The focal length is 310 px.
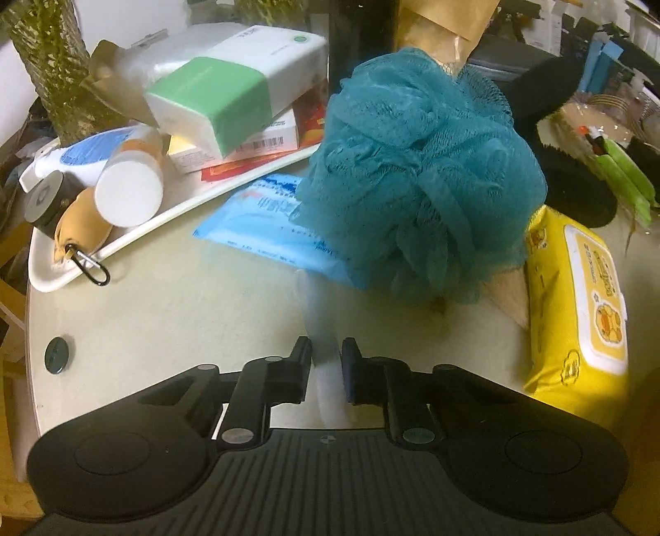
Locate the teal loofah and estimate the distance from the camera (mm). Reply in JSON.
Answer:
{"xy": [417, 173], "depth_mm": 116}

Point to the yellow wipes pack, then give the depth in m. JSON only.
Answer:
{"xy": [578, 305], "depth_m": 0.126}

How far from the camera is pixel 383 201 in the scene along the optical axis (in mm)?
123

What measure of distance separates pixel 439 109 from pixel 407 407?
11.3cm

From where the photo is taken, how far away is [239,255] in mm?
202

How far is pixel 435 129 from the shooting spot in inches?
4.38

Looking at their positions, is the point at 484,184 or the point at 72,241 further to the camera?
the point at 72,241

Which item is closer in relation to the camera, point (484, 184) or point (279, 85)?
point (484, 184)

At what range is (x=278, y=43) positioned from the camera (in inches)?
7.67

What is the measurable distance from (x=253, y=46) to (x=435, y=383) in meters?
0.26

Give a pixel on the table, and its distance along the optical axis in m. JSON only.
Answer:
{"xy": [165, 313], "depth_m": 0.182}

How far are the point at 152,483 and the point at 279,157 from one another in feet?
0.80

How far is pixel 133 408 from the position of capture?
0.204ft

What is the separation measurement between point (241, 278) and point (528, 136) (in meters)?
0.20

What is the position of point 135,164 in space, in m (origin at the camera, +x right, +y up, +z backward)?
(-0.132, 0.077, -0.171)

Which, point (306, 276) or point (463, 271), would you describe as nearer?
point (463, 271)

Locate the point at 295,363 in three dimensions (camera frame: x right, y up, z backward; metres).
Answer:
(-0.012, -0.032, -0.109)

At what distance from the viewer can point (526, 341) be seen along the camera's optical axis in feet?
0.54

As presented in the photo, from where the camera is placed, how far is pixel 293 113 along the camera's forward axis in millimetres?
231

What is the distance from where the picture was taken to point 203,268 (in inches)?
7.78
